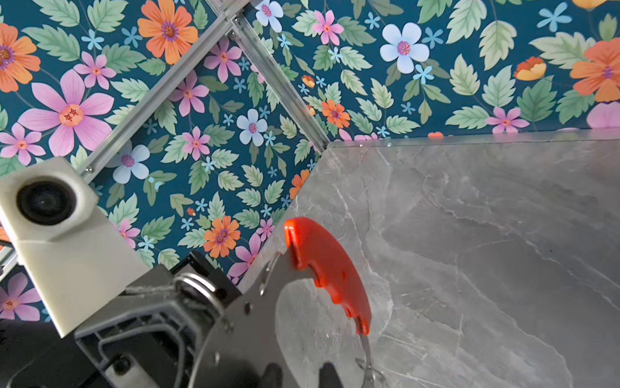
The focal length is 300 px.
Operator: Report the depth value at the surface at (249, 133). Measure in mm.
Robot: ~782 mm
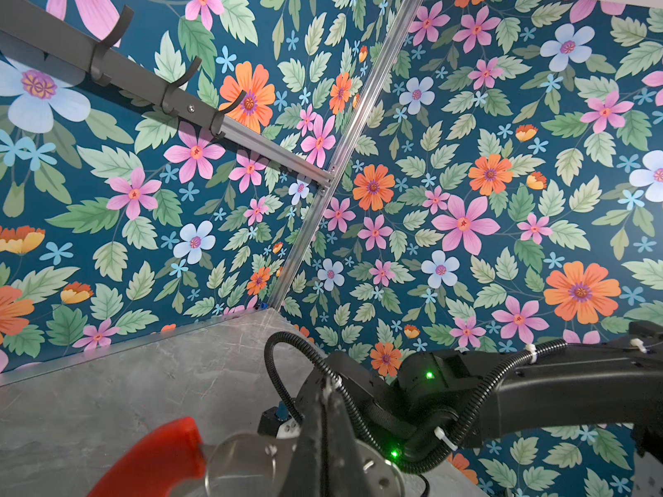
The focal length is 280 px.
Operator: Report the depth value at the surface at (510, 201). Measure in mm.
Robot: ~635 mm
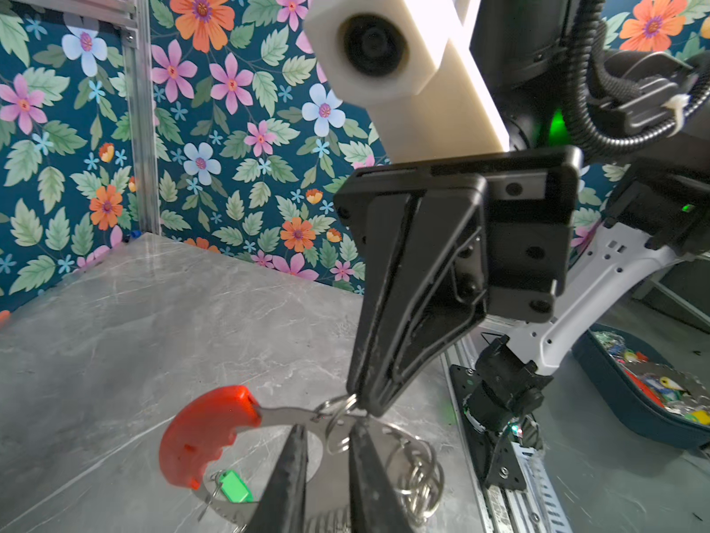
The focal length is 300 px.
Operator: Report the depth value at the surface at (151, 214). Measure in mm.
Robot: ~692 mm
